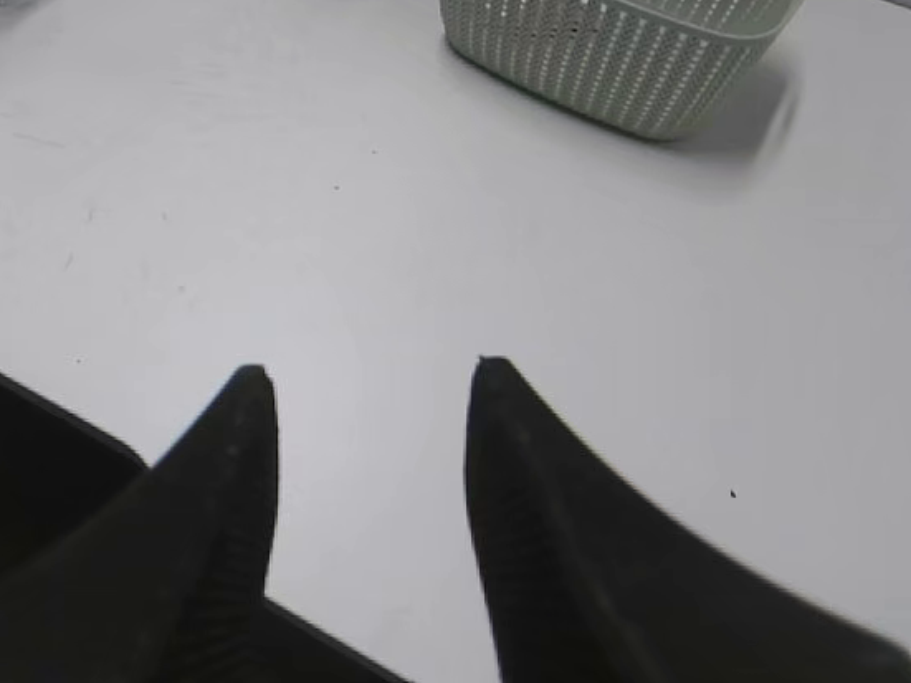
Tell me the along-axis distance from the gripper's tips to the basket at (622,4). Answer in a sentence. Along where the gripper points, the separation between its tips and the basket at (622,4) is 33.9 centimetres.
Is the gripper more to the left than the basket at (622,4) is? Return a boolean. true
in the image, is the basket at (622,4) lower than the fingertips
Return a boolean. False.
